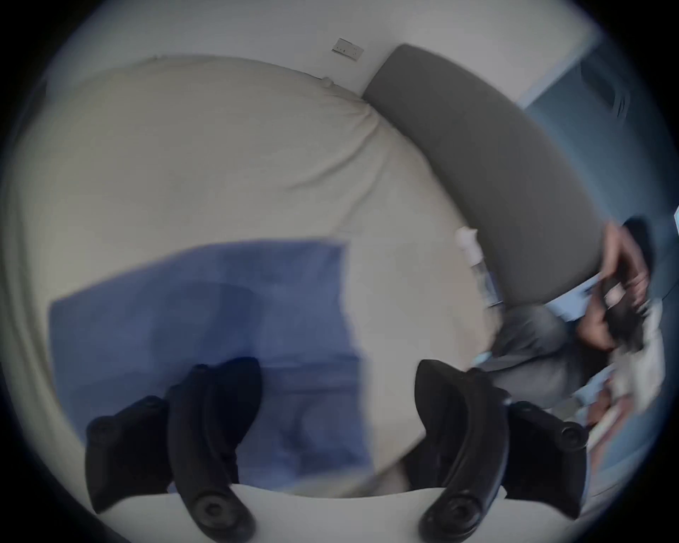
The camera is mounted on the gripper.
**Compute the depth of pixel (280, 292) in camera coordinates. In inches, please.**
Depth: 7.0 in.

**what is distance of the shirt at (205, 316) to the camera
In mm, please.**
134 mm.

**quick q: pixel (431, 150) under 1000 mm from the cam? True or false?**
True.

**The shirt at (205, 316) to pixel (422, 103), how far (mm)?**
About 1092 mm, straight-line.

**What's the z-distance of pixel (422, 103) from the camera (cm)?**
Depth: 66.5 cm.

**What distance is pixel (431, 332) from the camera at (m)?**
That's 0.271 m.

